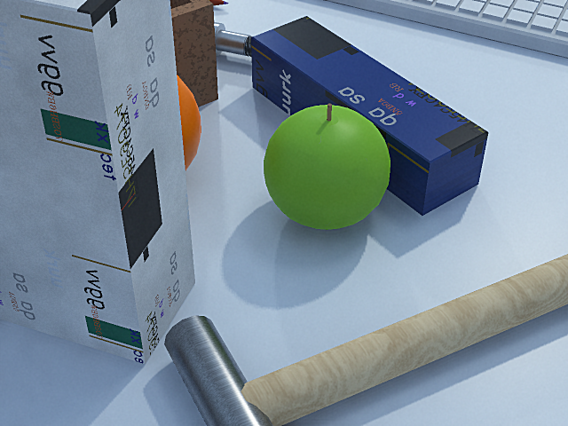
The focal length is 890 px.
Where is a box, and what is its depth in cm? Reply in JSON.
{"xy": [395, 106], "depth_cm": 55.4}
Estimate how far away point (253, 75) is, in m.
0.635
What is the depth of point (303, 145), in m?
0.490
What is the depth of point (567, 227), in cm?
53.4
